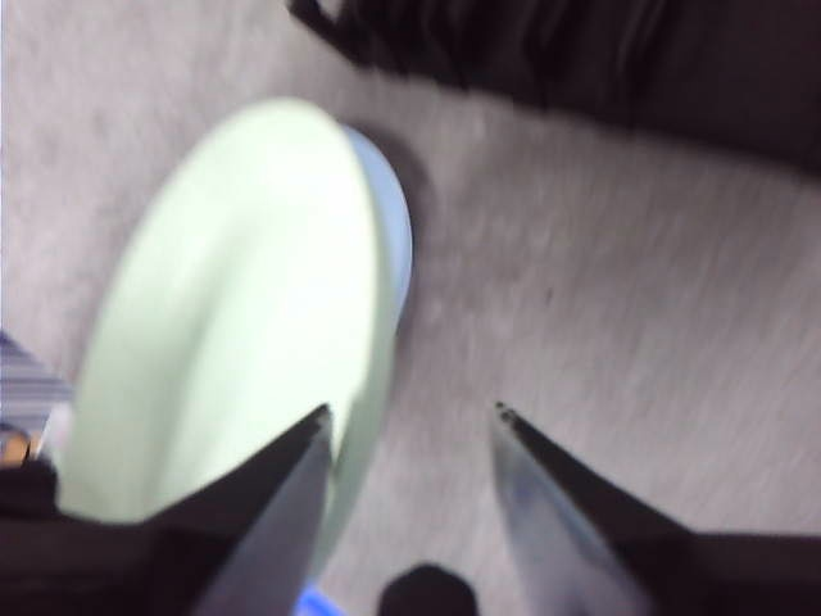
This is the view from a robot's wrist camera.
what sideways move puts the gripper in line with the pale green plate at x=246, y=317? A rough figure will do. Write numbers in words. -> Left: seven centimetres.
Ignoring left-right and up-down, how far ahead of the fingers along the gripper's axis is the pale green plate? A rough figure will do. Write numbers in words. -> Eleven centimetres.
